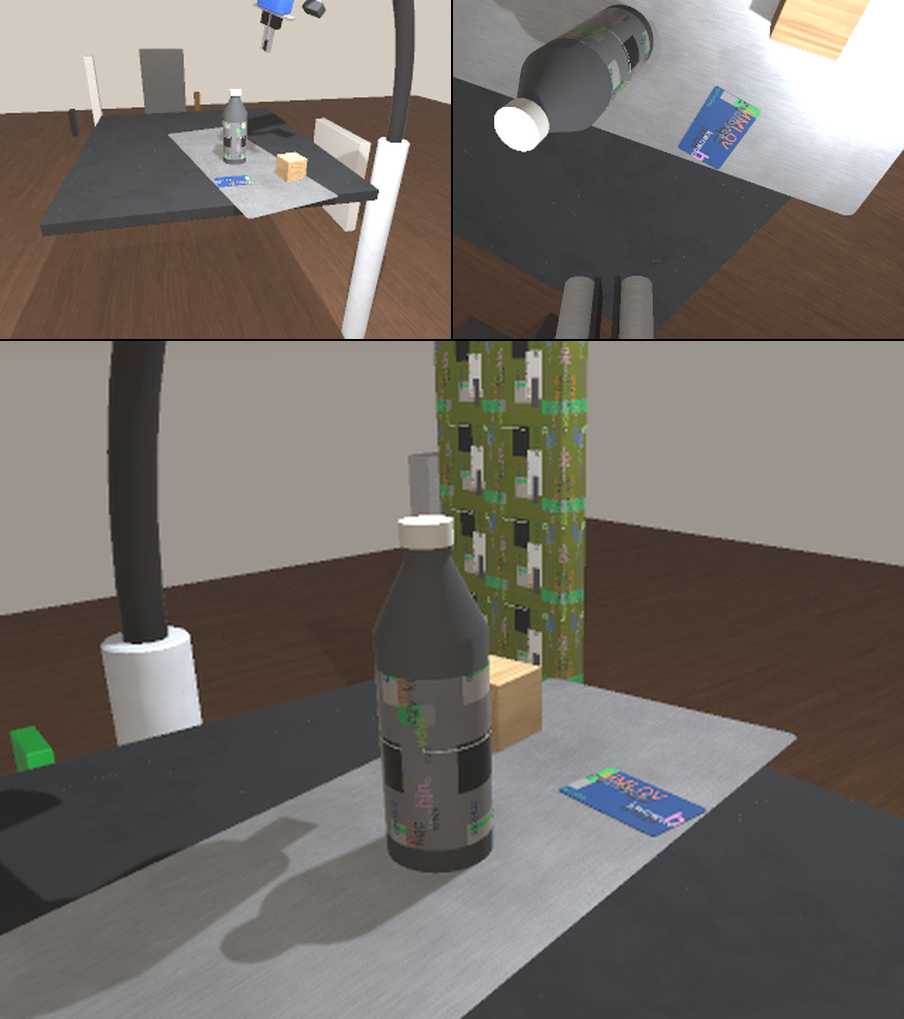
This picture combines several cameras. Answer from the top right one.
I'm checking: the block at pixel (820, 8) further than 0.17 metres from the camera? Yes.
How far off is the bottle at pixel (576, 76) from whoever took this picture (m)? 0.256 metres.
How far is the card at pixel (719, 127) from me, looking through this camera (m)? 0.425 metres.
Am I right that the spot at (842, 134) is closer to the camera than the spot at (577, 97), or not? No.
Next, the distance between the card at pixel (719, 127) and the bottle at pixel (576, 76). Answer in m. 0.203 metres.
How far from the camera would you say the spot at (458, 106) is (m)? 0.483 metres.
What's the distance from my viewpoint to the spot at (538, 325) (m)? 2.319 metres.
